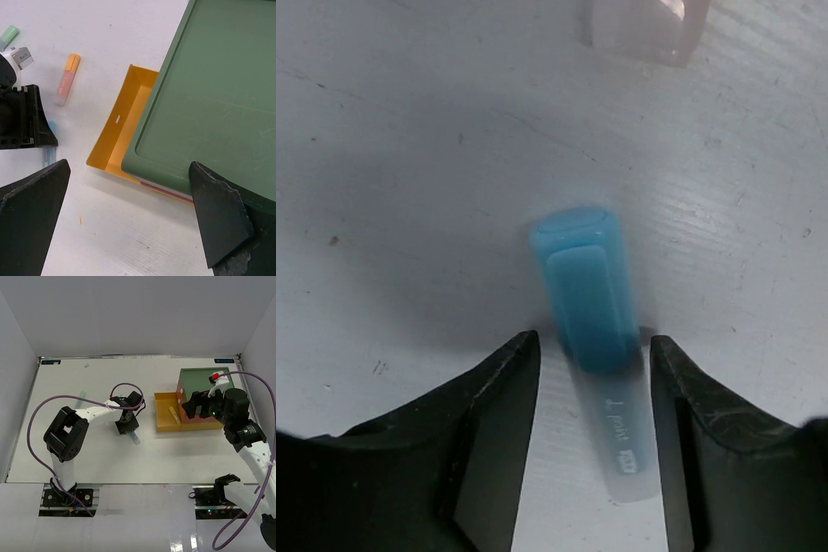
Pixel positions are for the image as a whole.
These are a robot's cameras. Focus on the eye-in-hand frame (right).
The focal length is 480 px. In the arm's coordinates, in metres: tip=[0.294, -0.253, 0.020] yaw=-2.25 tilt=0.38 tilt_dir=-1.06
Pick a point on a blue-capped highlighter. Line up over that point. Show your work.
Blue-capped highlighter: pixel (589, 286)
Going straight down, the gripper lands at: (593, 343)
Gap right in the image: about -0.001 m
Gap up in the image: about 0.029 m
Image right, in the arm's axes = (cos(yaw), sin(yaw)) = (cos(-2.25), sin(-2.25)) = (-0.628, -0.778)
Image up, in the arm's axes = (-sin(yaw), cos(yaw)) = (0.778, -0.628)
Move = gap right * image right + gap up * image up = -0.001 * (-0.628, -0.778) + 0.029 * (0.778, -0.628) = (0.023, -0.017) m
New position = tip + move = (0.294, -0.253) + (0.023, -0.017) = (0.317, -0.270) m
Distance to move = sqrt(0.023^2 + (-0.017)^2) = 0.029 m
Already lined up (within 0.02 m)? 0.029 >= 0.02, so no
